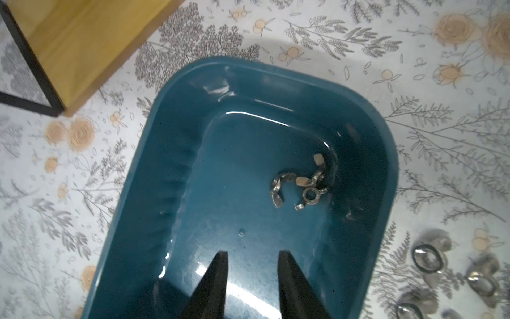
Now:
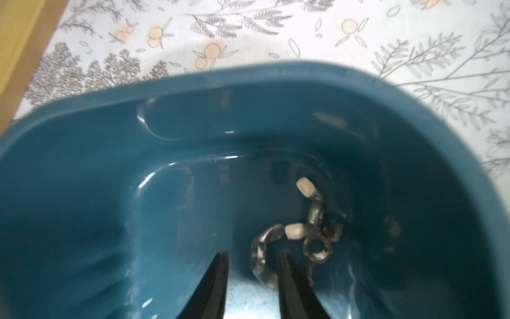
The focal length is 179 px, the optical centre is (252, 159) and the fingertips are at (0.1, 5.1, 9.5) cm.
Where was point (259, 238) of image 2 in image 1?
[280, 175]
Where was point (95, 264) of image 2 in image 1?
[181, 148]
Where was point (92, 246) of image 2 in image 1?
[185, 138]
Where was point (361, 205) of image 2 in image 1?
[346, 179]
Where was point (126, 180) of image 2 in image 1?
[212, 111]
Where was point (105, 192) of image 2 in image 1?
[203, 112]
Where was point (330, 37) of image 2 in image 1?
[371, 76]
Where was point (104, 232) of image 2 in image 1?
[191, 134]
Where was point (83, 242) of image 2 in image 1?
[183, 133]
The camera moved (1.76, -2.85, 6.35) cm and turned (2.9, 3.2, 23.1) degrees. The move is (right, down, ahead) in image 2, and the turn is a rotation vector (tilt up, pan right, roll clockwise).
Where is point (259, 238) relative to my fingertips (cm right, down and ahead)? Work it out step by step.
In image 1: (280, 175)
Lens distortion: small
With the camera's turn undone = (280, 175) rotated by (-2.9, -3.2, -23.1) degrees = (276, 174)
Disparity in y = 174 - 238 = -64 px
Pixels from centre = 174 - 159 = 15 px
Depth = (focal length × move down - pixels from centre × move ahead) / disparity = (179 × (-2.85) - 15 × 6.35) / (-64) = (-510.15 - 95.25) / (-64) = -605.4 / (-64) = 9.5 cm
Right of the camera ≈ 0.4 cm
Down from the camera ≈ 3.9 cm
Offset = (right, down, depth) - fingertips = (0.4, 3.9, 9.5) - (0.1, 5.1, 9.5) = (0.3, -1.2, 0.0) cm
Between the fingers? maybe
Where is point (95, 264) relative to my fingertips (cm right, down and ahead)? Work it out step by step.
In image 1: (181, 148)
Lens distortion: small
With the camera's turn undone = (181, 148) rotated by (-2.9, -3.2, -23.1) degrees = (172, 188)
Disparity in x = 172 - 95 = 77 px
Pixels from centre = 172 - 252 = -80 px
Depth = (focal length × move right - pixels from centre × move ahead) / disparity = (179 × 1.76 - (-80) × 6.35) / 77 = (315.04 - (-508)) / 77 = 823.04 / 77 = 10.7 cm
Right of the camera ≈ -9.4 cm
Down from the camera ≈ 5.9 cm
Offset = (right, down, depth) - fingertips = (-9.4, 5.9, 10.7) - (0.1, 5.1, 9.5) = (-9.5, 0.8, 1.2) cm
Between the fingers? no
